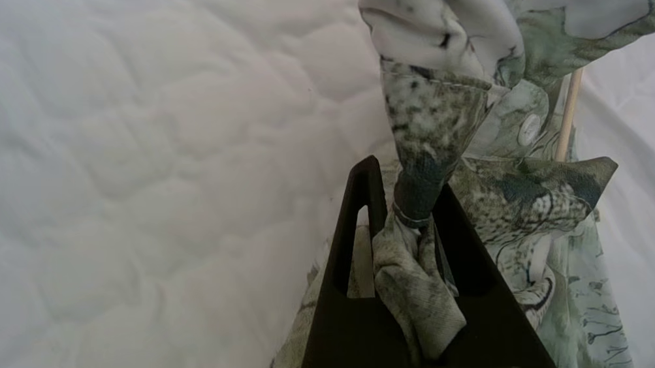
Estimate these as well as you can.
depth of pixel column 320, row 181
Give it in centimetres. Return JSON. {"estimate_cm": 35.1}
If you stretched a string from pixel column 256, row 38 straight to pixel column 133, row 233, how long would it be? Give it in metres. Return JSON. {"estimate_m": 0.181}
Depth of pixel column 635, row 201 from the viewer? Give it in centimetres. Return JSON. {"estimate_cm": 40.5}
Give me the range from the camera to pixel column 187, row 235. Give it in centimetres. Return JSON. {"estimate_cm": 31.5}
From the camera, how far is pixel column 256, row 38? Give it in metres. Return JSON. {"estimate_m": 0.356}
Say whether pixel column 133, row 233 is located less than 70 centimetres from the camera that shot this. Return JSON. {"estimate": true}
